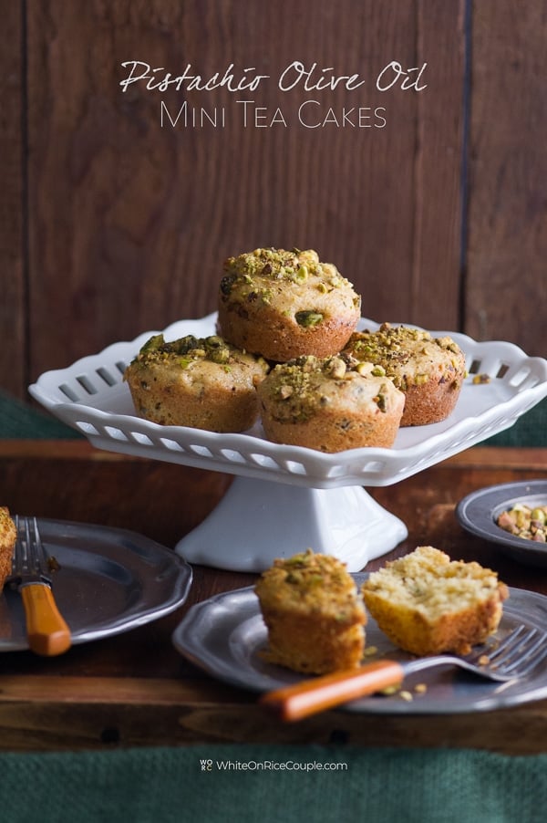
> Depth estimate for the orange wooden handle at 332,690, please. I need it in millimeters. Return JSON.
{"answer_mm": 593}
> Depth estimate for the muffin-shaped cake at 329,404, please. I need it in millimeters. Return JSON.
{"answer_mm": 715}
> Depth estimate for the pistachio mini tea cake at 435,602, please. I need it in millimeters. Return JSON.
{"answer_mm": 658}
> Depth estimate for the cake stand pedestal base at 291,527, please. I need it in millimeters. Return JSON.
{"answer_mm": 776}
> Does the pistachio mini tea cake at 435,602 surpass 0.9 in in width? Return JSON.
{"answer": true}
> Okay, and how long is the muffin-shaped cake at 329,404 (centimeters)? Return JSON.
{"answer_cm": 6.5}
